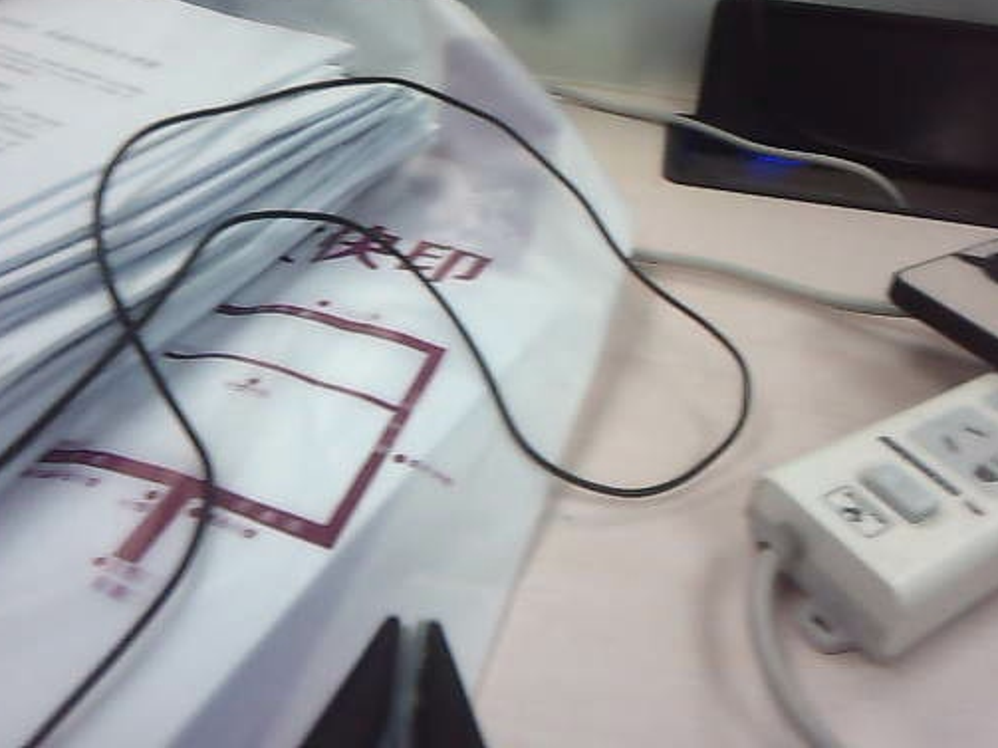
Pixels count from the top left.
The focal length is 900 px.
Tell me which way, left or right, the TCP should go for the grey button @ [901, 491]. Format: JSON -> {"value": "right"}
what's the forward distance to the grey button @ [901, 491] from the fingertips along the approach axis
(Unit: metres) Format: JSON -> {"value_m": 0.147}
